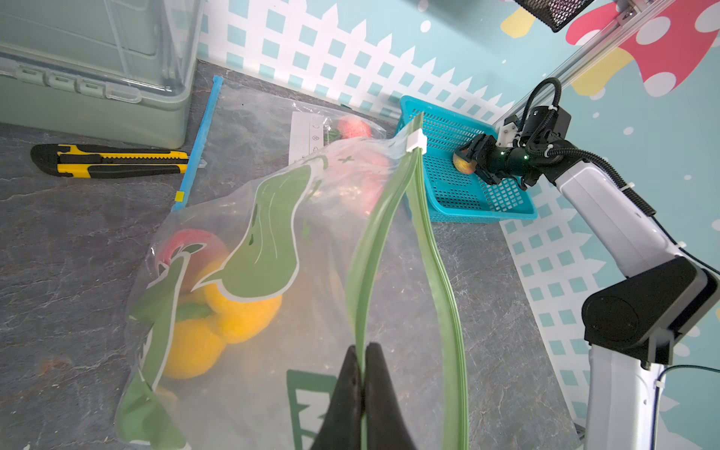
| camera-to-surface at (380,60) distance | 55.2 centimetres |
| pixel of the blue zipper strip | (199,140) |
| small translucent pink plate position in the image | not in this picture |
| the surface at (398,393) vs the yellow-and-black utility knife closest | the yellow-and-black utility knife |
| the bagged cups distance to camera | no bagged cups visible |
